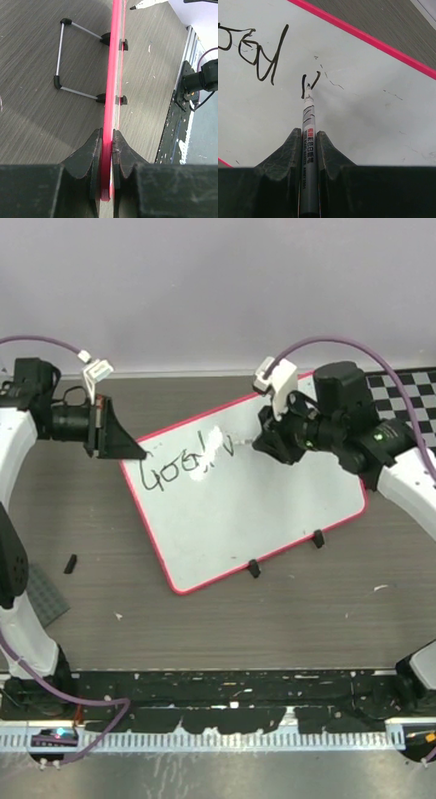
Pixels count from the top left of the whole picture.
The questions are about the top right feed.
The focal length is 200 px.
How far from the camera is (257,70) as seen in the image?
21.7 cm

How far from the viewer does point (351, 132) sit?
21.6cm

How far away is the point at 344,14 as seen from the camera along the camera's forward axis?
449 millimetres

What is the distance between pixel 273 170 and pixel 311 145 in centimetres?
4.9

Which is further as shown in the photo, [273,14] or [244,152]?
[244,152]

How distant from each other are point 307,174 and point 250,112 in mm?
182

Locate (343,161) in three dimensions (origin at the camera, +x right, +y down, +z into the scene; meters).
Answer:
(0.007, 0.023, 0.089)

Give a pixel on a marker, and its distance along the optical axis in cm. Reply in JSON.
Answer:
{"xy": [309, 113], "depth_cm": 15.5}

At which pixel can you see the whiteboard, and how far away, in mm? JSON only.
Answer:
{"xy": [396, 123], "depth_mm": 194}

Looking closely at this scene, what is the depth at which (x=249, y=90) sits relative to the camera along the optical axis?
0.235 m

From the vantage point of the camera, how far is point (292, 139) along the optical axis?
0.394 ft

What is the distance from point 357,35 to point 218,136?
26.5cm

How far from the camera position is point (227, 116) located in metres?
0.273

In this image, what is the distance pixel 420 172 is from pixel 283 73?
0.191 meters

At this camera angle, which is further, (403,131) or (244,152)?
(244,152)

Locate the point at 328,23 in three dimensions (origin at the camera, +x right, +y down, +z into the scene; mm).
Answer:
(1, -73, 169)

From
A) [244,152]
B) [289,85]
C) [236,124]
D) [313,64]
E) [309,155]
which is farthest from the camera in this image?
[244,152]

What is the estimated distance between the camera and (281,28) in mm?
184

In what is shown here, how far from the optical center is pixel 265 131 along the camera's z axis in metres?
0.261
